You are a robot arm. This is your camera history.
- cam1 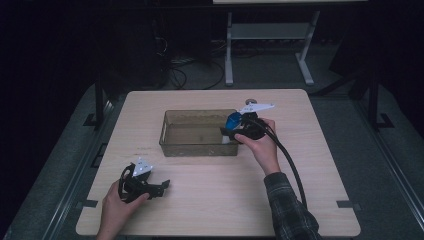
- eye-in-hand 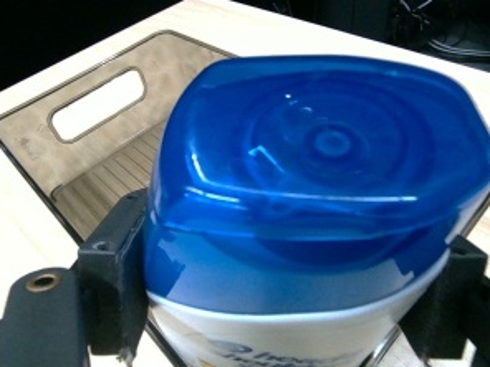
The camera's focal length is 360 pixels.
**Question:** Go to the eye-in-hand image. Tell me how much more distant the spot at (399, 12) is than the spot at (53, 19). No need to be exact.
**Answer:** 18 in.

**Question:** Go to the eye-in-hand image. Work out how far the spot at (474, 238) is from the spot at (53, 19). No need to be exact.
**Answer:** 39 in.

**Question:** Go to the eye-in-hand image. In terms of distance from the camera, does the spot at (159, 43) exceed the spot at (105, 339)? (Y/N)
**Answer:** Y.

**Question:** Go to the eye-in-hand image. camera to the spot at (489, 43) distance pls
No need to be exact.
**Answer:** 57 in.

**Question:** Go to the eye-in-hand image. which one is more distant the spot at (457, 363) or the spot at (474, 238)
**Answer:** The spot at (474, 238).

